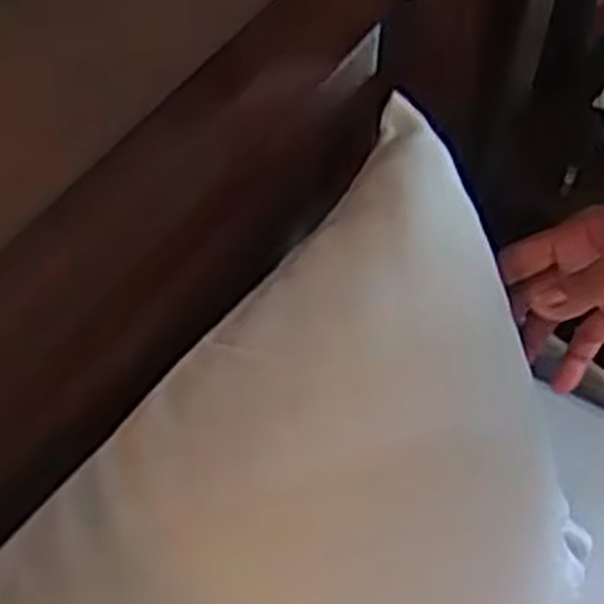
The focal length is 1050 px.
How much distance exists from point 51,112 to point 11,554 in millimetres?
181

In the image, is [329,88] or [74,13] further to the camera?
[329,88]

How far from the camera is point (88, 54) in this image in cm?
31.7

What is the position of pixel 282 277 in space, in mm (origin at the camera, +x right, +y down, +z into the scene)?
(-9, -10, 461)

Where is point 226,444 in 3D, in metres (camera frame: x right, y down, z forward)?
(-0.030, 0.056, 0.409)

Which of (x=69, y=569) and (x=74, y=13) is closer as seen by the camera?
(x=74, y=13)

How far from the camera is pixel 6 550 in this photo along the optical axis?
0.397m

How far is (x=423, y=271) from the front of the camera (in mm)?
463

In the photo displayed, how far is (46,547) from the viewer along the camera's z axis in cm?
39.4

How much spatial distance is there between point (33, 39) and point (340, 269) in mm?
179

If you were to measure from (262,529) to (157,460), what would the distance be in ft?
0.162

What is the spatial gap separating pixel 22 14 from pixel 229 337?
0.168 meters

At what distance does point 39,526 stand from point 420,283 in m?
0.191

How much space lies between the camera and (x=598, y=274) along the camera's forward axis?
0.502 metres

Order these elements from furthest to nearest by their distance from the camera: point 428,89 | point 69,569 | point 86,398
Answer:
1. point 428,89
2. point 86,398
3. point 69,569

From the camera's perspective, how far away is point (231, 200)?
43.5 centimetres

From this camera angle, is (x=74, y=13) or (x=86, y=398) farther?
(x=86, y=398)

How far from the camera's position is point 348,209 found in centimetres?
47.1

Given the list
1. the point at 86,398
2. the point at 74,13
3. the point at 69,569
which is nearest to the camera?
the point at 74,13

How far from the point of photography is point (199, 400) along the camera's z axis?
1.369 ft

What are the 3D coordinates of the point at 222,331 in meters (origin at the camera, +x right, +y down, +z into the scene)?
(-0.035, 0.013, 0.452)

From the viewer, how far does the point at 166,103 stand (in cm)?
31.1

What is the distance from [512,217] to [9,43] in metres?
0.543
